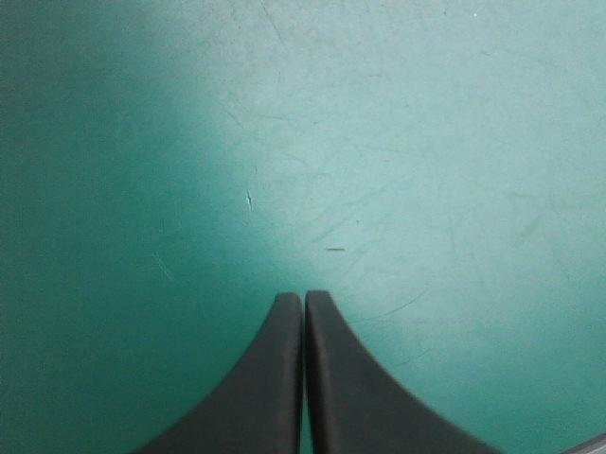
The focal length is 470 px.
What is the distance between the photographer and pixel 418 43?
0.255 m

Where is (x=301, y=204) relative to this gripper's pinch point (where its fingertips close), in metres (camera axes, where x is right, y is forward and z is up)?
(0.000, 0.118, 0.031)

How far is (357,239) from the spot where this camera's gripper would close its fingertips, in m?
0.120

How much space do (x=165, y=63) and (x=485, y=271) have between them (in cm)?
19.7

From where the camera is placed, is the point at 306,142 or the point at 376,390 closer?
the point at 376,390

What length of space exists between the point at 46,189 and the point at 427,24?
21.7cm

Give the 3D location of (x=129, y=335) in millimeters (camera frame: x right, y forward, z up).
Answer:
(-81, 226, -63)

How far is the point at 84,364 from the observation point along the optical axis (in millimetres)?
223

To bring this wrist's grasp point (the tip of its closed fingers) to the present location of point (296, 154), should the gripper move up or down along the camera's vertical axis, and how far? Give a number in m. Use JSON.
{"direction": "up", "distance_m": 0.057}

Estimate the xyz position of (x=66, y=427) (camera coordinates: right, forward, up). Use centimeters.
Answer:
(-10.8, 21.9, -10.4)

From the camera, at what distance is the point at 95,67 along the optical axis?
247mm

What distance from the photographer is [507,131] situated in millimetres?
248

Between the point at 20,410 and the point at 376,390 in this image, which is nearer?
the point at 376,390

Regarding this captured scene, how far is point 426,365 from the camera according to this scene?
229 mm

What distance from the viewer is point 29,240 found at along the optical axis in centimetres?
23.1

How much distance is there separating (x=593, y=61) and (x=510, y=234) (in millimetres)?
108

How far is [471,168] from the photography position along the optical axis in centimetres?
24.4

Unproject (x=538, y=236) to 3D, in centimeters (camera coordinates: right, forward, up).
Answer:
(12.1, 24.0, -1.7)

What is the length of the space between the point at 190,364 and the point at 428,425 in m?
0.182

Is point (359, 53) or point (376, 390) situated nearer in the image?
point (376, 390)

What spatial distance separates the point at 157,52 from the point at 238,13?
48 millimetres

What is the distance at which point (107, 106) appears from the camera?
24.4 centimetres

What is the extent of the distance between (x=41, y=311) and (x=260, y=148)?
132 millimetres

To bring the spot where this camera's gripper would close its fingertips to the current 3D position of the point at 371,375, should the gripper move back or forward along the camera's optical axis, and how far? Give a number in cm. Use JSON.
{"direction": "back", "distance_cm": 4.1}

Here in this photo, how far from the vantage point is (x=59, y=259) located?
23.0cm
